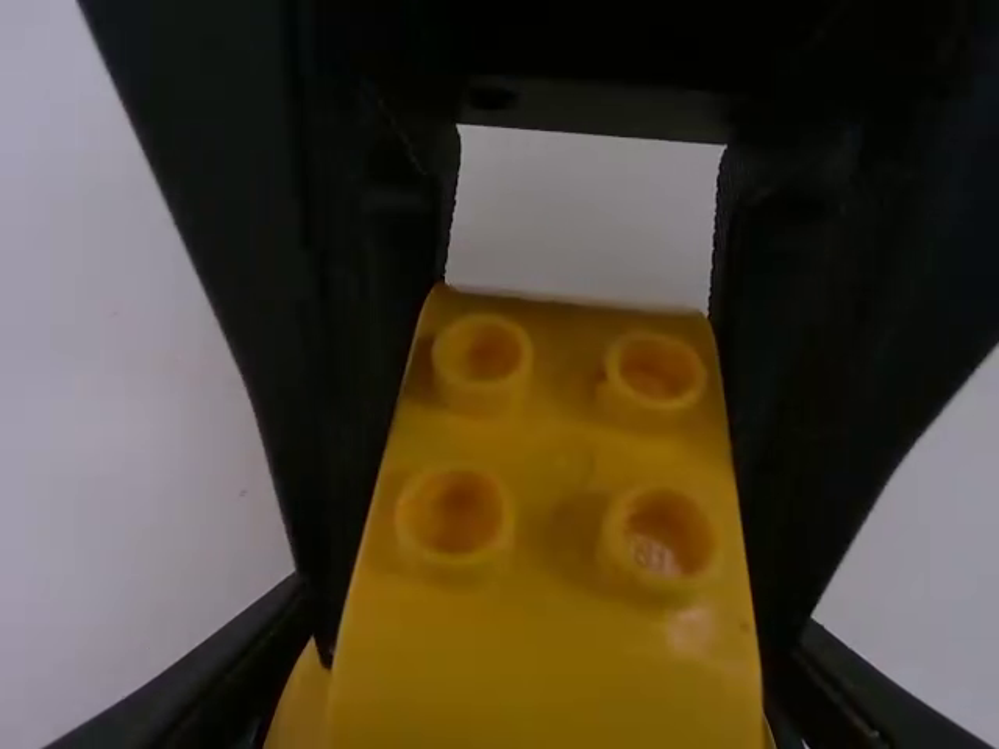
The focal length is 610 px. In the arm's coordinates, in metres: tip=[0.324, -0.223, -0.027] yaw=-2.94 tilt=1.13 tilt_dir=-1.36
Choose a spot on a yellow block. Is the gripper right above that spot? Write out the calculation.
Yellow block: at (568, 532)
Where the gripper would land: (516, 601)
Offset right in the image ≈ 0.005 m
Offset up in the image ≈ -0.009 m (measured in the arm's xy plane; from this camera angle, the point appears above the landing spot)
Image right, in the arm's axes = (cos(yaw), sin(yaw)) = (cos(-2.94), sin(-2.94)) = (-0.980, -0.200)
Image up, in the arm's axes = (-sin(yaw), cos(yaw)) = (0.200, -0.980)
Move = offset right × image right + offset up × image up = 0.005 × (-0.980, -0.200) + (-0.009) × (0.200, -0.980) = (-0.007, 0.008) m
Goal = tip + move = (0.324, -0.223) + (-0.007, 0.008) = (0.317, -0.215) m
Distance to move = √((-0.007)² + 0.008²) = 0.011 m
Lined up (within 0.02 m)? 0.011 < 0.02, so yes
